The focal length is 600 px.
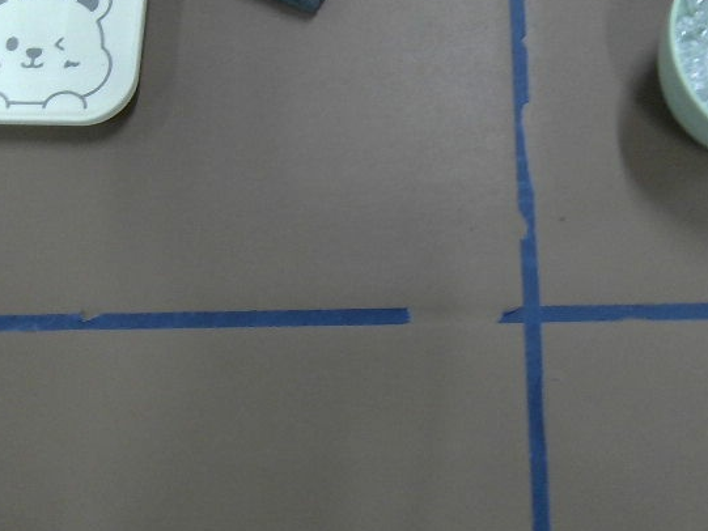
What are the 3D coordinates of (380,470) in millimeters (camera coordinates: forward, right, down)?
(341, 15, 116)

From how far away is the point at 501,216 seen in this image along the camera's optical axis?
36.6 cm

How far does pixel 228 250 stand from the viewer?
36.8 cm

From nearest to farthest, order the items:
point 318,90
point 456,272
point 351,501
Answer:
point 351,501 < point 456,272 < point 318,90

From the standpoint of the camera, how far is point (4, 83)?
0.391m

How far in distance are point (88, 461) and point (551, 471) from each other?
0.863 feet

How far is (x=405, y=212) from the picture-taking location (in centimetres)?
36.9

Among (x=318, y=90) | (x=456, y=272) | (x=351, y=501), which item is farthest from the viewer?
(x=318, y=90)

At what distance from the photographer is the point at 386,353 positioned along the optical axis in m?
0.353

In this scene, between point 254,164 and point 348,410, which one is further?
point 254,164

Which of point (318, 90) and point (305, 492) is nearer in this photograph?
point (305, 492)

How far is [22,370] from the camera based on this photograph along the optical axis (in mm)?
358

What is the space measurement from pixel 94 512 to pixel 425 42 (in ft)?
1.132

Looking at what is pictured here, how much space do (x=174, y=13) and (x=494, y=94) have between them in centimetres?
21.4

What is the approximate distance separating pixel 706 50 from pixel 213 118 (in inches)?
11.59

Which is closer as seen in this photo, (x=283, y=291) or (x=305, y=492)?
(x=305, y=492)

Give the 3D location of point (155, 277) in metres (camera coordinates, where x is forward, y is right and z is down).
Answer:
(0.366, -0.120, 0.008)

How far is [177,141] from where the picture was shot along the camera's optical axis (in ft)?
1.255

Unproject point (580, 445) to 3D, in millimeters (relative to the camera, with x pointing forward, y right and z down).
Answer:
(340, 128, 102)

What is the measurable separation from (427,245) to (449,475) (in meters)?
0.133

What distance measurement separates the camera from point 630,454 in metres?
0.338

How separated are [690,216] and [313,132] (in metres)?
0.235

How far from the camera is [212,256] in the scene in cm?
36.7
